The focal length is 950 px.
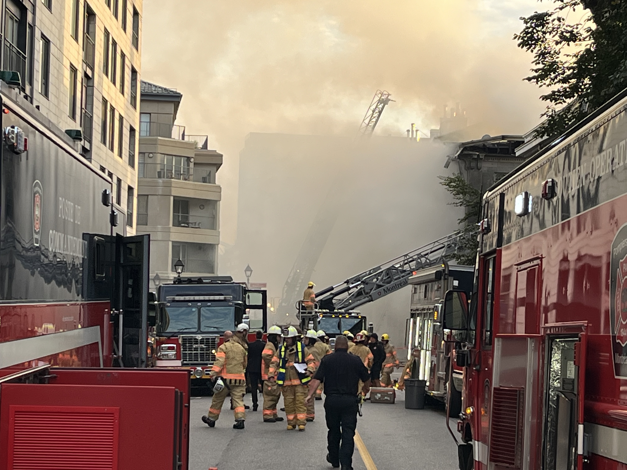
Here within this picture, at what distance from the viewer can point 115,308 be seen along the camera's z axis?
10820 mm

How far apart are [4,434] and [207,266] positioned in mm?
58093

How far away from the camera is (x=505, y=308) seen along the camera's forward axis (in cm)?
743

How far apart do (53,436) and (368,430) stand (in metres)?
11.7

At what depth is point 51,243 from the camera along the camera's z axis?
24.4 ft

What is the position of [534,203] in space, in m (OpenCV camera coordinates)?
(1.61, -0.23, 6.93)

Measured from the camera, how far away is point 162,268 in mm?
60156

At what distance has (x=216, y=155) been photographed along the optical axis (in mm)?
65875

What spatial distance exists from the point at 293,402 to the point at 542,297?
10.8 metres

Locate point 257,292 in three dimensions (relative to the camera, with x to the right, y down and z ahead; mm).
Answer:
(-1656, 1706, 27984)

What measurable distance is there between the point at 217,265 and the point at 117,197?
71.1ft

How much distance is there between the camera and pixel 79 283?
8.77 m

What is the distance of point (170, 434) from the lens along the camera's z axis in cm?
568

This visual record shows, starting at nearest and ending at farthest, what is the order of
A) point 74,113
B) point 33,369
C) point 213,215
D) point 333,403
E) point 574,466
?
point 574,466 < point 33,369 < point 333,403 < point 74,113 < point 213,215

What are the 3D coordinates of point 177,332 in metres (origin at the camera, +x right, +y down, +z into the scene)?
(-3.38, 2.43, 23.64)

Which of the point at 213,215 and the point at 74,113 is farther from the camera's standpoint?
the point at 213,215

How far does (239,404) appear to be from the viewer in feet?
54.5

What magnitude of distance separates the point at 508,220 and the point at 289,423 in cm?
967

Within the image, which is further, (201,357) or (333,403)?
(201,357)

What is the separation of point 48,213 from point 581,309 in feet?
13.3

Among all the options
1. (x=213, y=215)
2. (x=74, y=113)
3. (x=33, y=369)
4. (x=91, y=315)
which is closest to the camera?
(x=33, y=369)

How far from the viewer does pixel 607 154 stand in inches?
209

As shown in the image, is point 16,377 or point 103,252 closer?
point 16,377
